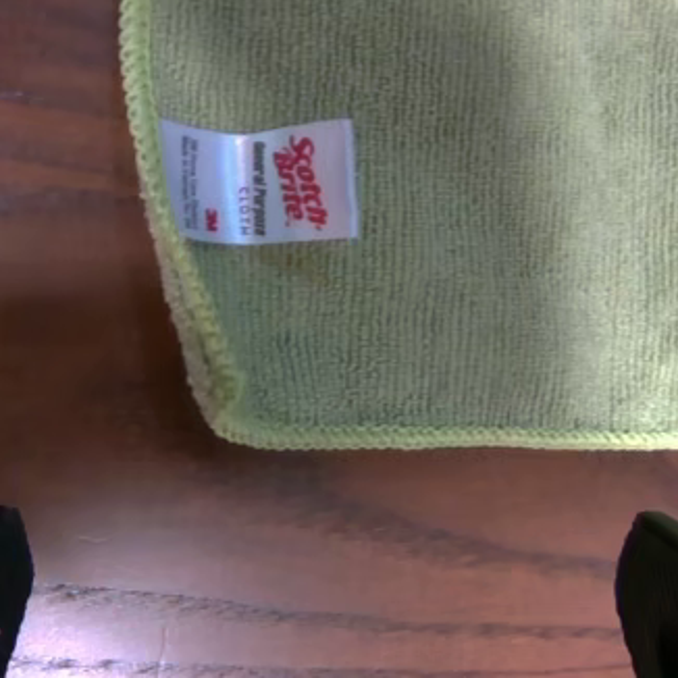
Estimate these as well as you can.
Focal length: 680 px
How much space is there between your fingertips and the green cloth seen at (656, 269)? 4.1in
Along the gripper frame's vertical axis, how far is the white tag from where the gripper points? up by 1.4in
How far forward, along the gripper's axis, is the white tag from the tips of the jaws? 2.1in
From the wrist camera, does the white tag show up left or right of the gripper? left
